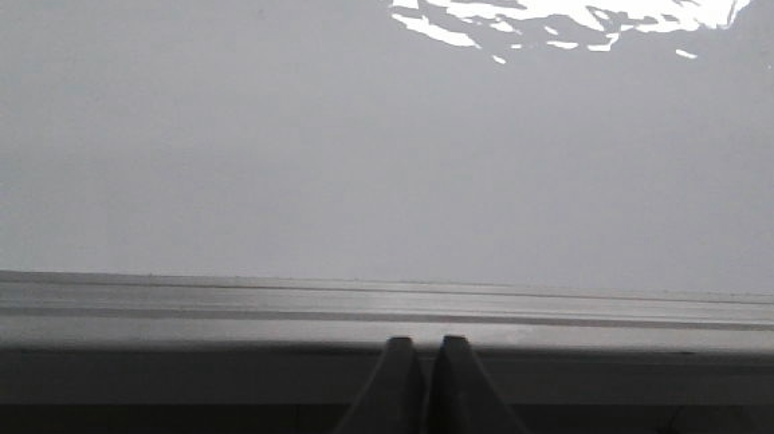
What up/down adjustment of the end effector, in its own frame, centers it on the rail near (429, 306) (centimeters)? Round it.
It's 2 cm down in the gripper's frame.
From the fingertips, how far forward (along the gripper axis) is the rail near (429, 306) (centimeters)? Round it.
Around 6 cm forward.
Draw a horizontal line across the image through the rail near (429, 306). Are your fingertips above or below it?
In the image, the fingertips are below the rail near (429, 306).
